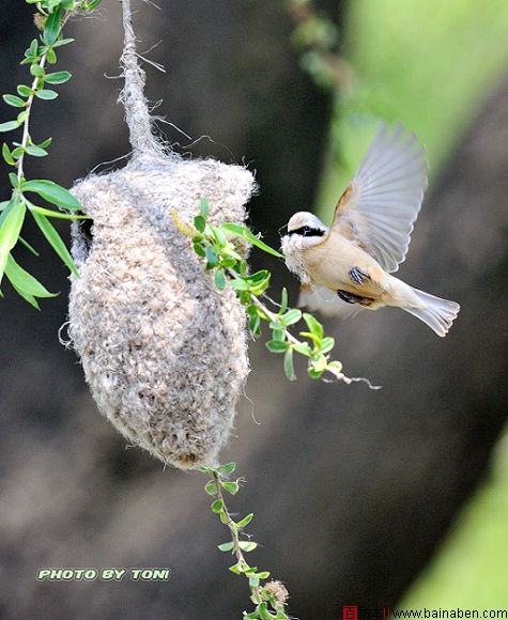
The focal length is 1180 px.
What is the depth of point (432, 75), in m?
0.935
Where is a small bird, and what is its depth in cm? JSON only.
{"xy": [367, 238], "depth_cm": 71.5}
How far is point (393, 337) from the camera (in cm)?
88.5
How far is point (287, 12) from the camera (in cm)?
87.0
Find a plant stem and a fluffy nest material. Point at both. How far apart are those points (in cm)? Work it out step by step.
Plant stem: pixel (29, 108), depth ≈ 61.0 cm
Fluffy nest material: pixel (158, 306), depth ≈ 65.5 cm
Gap in the image plane ≈ 12.0 cm
Depth gap = 65.5 - 61.0 = 4.5 cm
Straight-line distance = √(gap in the image plane² + depth gap²) = √(12.0² + 4.5²) = 12.8 cm
